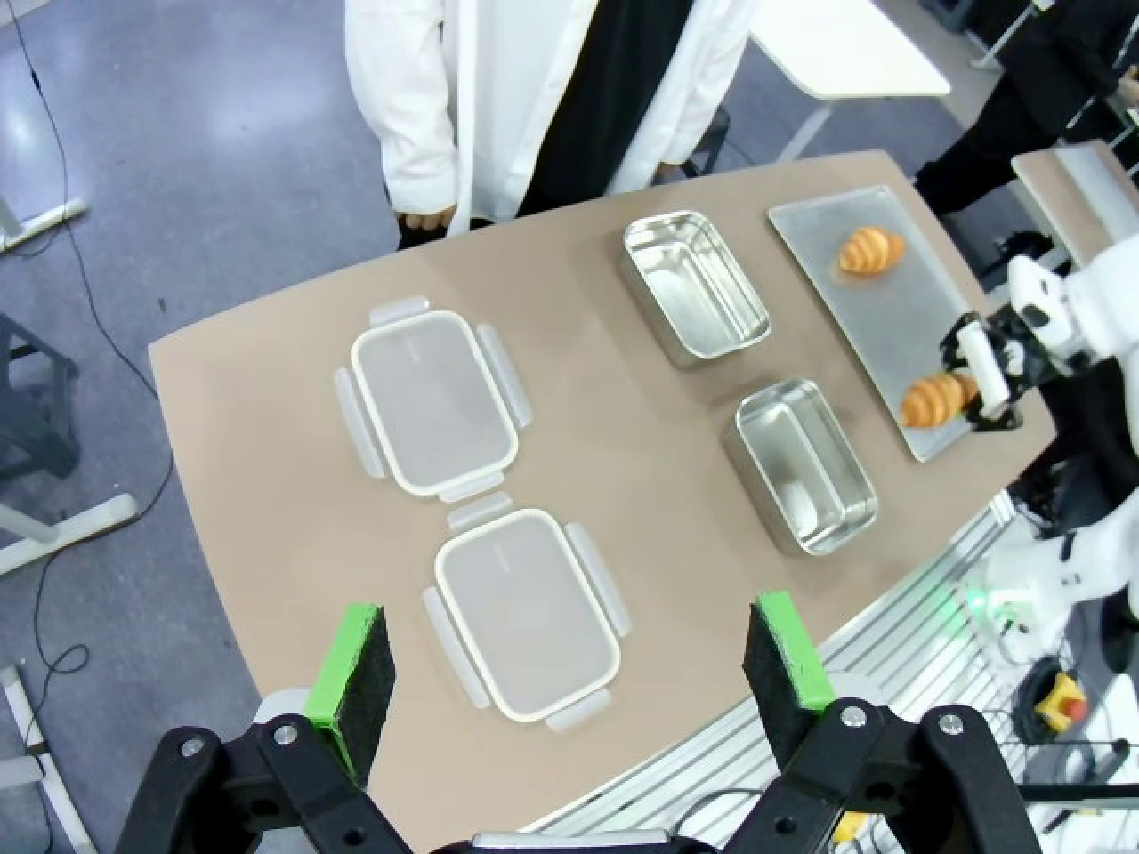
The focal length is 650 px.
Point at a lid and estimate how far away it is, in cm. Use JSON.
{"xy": [536, 632], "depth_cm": 58.9}
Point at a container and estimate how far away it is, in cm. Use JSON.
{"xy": [702, 306], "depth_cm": 76.4}
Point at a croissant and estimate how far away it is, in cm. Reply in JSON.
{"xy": [872, 249], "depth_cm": 83.2}
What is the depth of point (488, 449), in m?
0.633
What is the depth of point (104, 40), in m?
1.682
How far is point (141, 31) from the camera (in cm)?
173.7
